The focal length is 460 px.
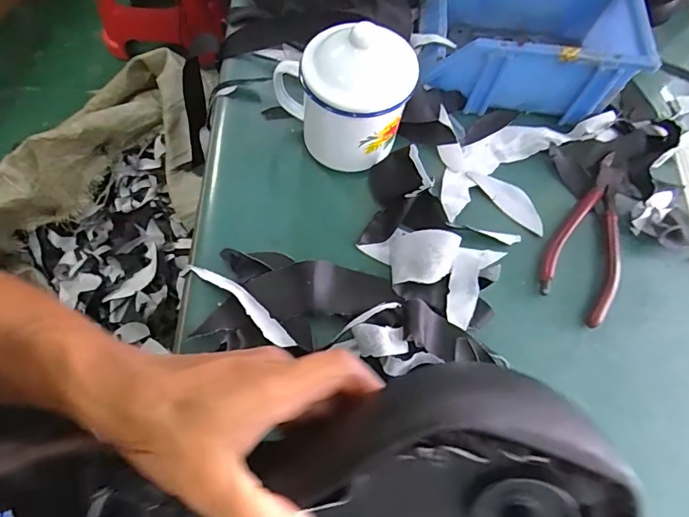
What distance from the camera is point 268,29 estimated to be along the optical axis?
17.42 inches

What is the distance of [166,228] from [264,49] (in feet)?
1.622

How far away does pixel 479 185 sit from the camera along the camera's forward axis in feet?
1.326

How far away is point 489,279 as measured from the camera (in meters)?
0.351

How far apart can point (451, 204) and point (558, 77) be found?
14.0cm

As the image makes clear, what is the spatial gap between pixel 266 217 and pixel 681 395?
32.4cm

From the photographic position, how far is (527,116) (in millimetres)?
440

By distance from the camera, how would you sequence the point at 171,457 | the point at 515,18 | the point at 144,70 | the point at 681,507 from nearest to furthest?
the point at 171,457 → the point at 681,507 → the point at 515,18 → the point at 144,70

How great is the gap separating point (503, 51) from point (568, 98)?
85 millimetres

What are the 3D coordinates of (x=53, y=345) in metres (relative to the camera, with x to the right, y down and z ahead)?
(-0.147, 0.044, 0.223)

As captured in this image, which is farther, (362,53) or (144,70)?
(144,70)

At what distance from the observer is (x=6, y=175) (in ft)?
2.524

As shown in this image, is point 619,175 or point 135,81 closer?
point 619,175

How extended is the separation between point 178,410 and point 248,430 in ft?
0.100

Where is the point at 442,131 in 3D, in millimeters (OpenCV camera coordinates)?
(85, -112, 409)

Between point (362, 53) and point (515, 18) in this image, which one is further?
point (515, 18)

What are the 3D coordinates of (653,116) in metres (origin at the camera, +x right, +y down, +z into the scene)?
(0.283, -0.132, 0.447)

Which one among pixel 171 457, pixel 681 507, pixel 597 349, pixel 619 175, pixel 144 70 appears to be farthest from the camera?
pixel 144 70

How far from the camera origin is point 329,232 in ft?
1.210

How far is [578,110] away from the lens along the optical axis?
0.423 metres

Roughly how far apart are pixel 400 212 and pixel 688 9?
1.490 feet

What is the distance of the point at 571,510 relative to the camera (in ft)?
0.641

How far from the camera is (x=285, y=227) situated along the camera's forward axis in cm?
37.0
